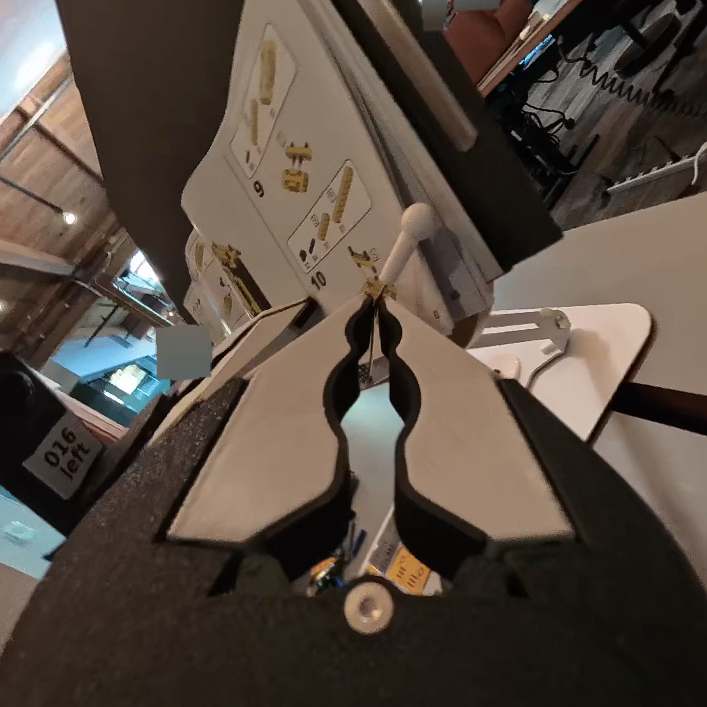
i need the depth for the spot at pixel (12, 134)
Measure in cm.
355.7 cm from the camera.
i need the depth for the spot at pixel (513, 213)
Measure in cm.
12.0 cm from the camera.
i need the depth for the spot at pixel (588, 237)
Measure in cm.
37.2 cm from the camera.
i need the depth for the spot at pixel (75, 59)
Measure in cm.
28.6 cm from the camera.
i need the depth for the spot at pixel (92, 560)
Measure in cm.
6.5 cm from the camera.
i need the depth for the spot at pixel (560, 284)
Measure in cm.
36.4 cm from the camera.
